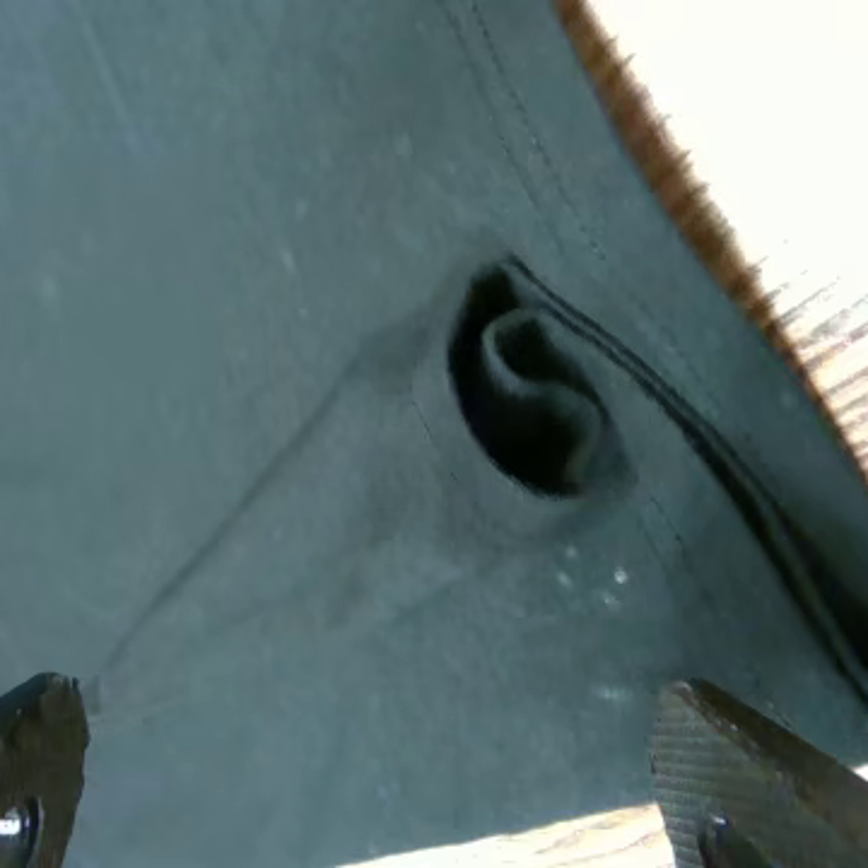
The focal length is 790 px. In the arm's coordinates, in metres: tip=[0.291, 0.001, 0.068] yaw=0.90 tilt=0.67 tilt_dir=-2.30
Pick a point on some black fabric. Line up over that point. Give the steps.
Black fabric: pixel (290, 420)
Spot straight below the gripper: (622, 488)
Offset right in the picture ≈ -0.092 m
Offset up in the picture ≈ -0.009 m, after correcting for the viewing angle (in raw pixels, the point is above the landing spot)
Picture right, in the arm's axes = (cos(yaw), sin(yaw)) = (cos(0.90), sin(0.90)) = (0.622, 0.783)
Picture up, in the arm's axes = (-sin(yaw), cos(yaw)) = (-0.783, 0.622)
Move = offset right · picture right + offset up · picture up = -0.092 · (0.622, 0.783) + (-0.009) · (-0.783, 0.622) = (-0.050, -0.078) m
Target = tip + move = (0.291, 0.001) + (-0.050, -0.078) = (0.241, -0.077) m
Distance to move = √((-0.050)² + (-0.078)²) = 0.093 m
Already lined up (within 0.02 m)? 0.093 ≥ 0.02, so no
